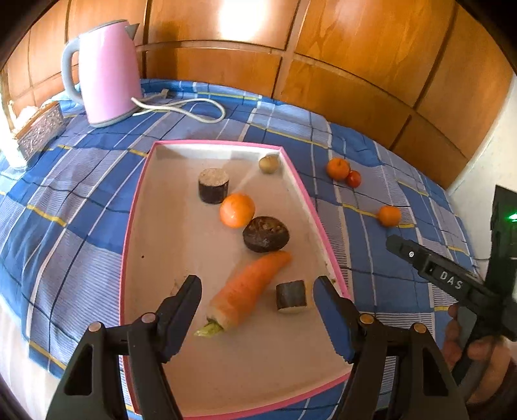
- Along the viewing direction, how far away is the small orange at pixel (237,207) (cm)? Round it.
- roughly 19 cm
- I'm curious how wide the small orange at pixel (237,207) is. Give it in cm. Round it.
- roughly 3 cm
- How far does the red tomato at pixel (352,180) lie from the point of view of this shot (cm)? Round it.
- roughly 30 cm
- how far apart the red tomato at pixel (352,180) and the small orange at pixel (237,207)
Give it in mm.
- roughly 217 mm
